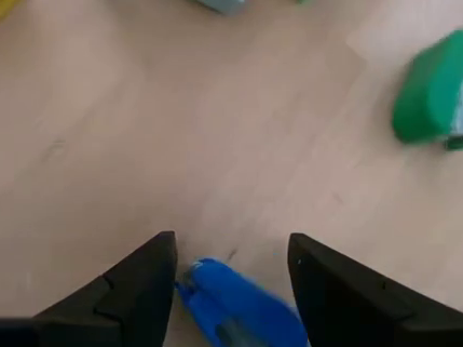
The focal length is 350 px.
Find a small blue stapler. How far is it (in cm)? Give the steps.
Position in the image: (250, 325)
Edge pixels: (209, 340), (275, 297)
Size in the image = sqrt((275 - 209)^2 + (340 - 297)^2) = 79 px
Actual size ≈ 2.3 cm
Depth = focal length * actual size / size in the image = 350 * 2.3 / 79 = 10.2 cm
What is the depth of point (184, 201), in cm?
11.2
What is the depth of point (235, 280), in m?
0.103
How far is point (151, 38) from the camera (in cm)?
11.7
